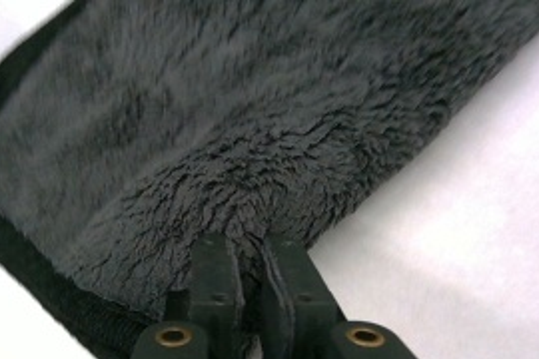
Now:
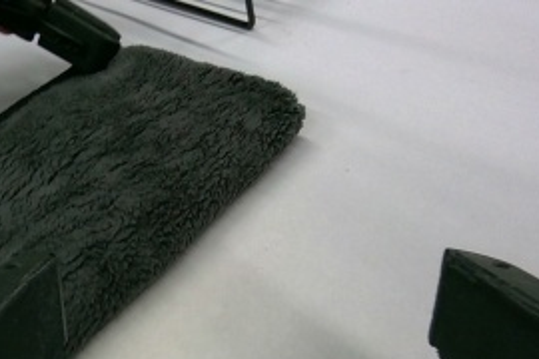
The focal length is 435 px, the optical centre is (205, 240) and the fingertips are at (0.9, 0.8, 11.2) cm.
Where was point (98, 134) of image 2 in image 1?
out of view
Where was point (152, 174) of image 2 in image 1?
[400, 19]
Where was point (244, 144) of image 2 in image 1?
out of view
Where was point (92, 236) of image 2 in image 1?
[332, 100]
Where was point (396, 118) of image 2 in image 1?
out of view
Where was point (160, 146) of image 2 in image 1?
out of view
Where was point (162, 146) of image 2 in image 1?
out of view
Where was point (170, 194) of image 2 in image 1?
[444, 43]
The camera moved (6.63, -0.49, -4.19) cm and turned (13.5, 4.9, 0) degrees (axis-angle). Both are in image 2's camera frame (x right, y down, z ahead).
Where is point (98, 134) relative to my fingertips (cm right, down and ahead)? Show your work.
Match in image 1: out of view, so can't triangulate
Depth ≈ 20.6 cm
Right of the camera = (x − centre x) × depth ÷ focal length = (98 − 205) × 20.6 ÷ 435 = -5.1 cm
Down from the camera = (y − centre y) × depth ÷ focal length = (134 − 240) × 20.6 ÷ 435 = -5.0 cm
From the fingertips = (right, down, depth) − fingertips = (-5.1, -5.0, 20.6) − (0.9, 0.8, 11.2) = (-6.0, -5.8, 9.4) cm
Would the fingertips close on that exact spot? no
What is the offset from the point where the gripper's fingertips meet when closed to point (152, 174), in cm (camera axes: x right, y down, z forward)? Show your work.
Match in image 1: (400, 19)
Lens distortion: small
Corrected for the turn = (400, 19) rotated by (-13.5, -4.9, 0) degrees = (343, 141)
Parallax in x = 343 − 152 = 191 px
Pixels from centre = 343 − 205 = 138 px
Depth = (focal length × move right − pixels from centre × move ahead) ÷ parallax = (435 × 6.63 − 138 × (-4.19)) ÷ 191 = (2884.05 − (-578.22)) ÷ 191 = 3462.27 ÷ 191 = 18.1 cm
Right of the camera = (x − centre x) × depth ÷ focal length = (152 − 205) × 18.1 ÷ 435 = -2.2 cm
Down from the camera = (y − centre y) × depth ÷ focal length = (174 − 240) × 18.1 ÷ 435 = -2.7 cm
From the fingertips = (right, down, depth) − fingertips = (-2.2, -2.7, 18.1) − (0.9, 0.8, 11.2) = (-3.1, -3.5, 6.9) cm
Would the fingertips close on that exact spot? no
